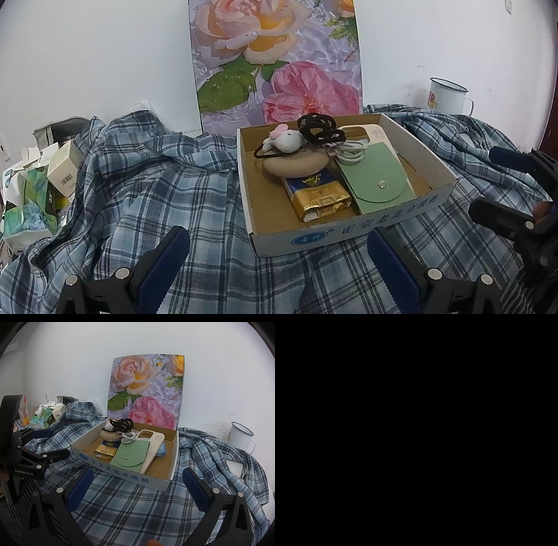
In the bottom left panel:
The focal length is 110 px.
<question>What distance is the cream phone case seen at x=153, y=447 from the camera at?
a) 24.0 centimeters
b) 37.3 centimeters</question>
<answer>a) 24.0 centimeters</answer>
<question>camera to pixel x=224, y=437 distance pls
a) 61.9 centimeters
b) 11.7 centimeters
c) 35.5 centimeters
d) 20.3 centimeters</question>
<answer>c) 35.5 centimeters</answer>
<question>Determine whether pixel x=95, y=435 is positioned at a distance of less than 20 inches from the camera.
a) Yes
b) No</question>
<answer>a) Yes</answer>
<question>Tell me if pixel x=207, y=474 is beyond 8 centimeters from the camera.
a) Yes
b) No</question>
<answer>a) Yes</answer>
